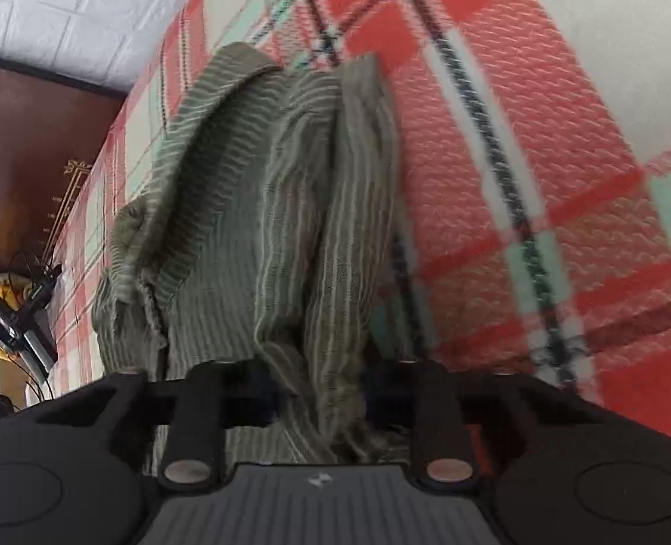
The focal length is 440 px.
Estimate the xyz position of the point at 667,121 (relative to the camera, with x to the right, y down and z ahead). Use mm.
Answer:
(88, -37, 89)

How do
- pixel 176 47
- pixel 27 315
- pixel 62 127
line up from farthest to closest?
pixel 27 315 > pixel 62 127 > pixel 176 47

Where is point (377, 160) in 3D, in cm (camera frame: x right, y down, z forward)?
(1.3, -3.3, 13.0)

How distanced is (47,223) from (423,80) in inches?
33.23

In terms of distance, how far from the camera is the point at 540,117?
0.381 feet

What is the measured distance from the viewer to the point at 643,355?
0.09 m

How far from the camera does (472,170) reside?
5.25 inches

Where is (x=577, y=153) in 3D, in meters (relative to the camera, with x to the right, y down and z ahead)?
(0.068, -0.032, 0.108)

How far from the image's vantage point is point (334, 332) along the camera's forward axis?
0.11 meters

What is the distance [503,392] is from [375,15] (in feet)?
0.51

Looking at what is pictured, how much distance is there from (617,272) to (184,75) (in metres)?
0.33

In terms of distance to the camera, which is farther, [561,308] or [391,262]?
[391,262]

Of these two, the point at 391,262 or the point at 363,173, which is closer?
the point at 363,173

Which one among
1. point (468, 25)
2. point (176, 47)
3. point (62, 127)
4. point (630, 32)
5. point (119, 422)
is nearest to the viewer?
point (119, 422)

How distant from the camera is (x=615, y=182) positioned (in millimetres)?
100

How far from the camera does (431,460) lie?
6.3 centimetres

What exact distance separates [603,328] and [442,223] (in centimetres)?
6.2

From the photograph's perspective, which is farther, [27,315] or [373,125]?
[27,315]

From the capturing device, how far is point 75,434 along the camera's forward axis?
0.199 feet

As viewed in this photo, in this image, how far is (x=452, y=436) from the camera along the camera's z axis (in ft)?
0.22

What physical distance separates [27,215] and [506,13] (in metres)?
0.86

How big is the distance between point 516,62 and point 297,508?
0.439 ft

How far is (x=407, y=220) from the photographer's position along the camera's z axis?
15.1cm
